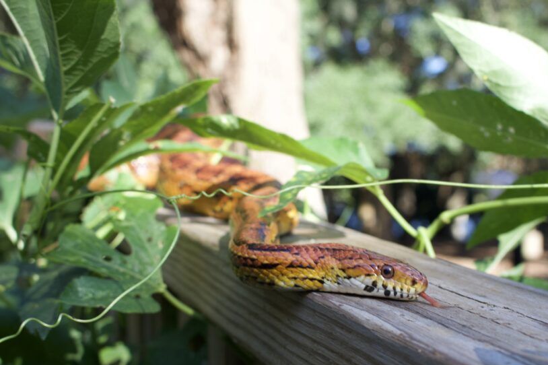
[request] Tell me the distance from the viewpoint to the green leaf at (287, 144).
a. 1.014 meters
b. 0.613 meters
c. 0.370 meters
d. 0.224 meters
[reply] c
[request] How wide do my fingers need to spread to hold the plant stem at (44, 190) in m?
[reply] 0.004 meters
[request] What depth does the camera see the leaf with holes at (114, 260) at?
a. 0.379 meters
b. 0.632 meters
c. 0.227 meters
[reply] a
